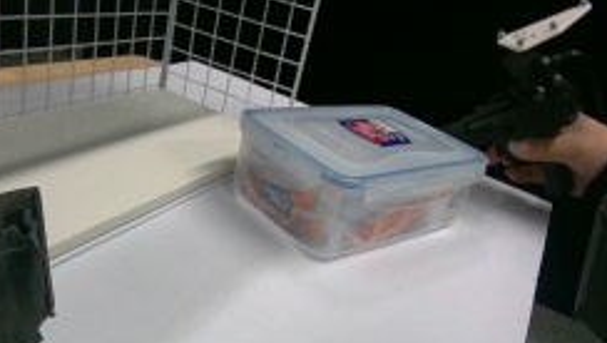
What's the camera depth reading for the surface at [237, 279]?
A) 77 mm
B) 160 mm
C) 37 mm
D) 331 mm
D)
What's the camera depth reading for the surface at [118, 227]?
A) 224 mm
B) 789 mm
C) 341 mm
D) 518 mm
C)
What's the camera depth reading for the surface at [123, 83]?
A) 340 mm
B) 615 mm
B)
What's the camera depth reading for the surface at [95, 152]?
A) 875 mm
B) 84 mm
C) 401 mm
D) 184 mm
C)
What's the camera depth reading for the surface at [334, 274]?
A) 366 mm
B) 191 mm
A)
